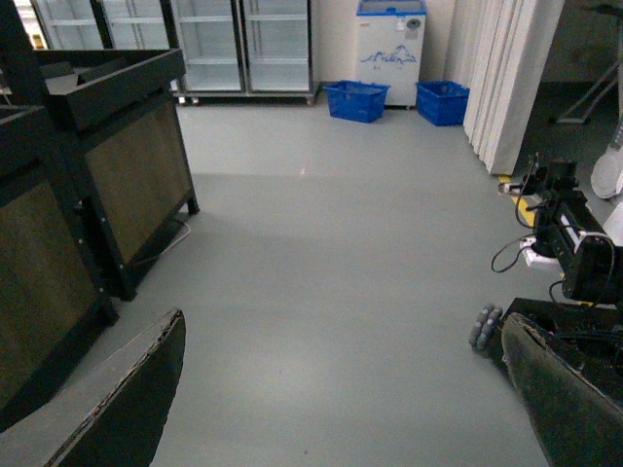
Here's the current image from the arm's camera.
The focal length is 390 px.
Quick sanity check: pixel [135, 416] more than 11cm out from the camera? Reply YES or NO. NO
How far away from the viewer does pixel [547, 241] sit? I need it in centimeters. Estimated at 92.4cm.
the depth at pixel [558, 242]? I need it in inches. The depth is 33.2in.
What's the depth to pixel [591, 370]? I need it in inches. That's 3.0in.
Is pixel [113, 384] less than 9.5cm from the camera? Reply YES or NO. YES
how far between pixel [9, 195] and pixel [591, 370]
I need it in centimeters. 108.4cm
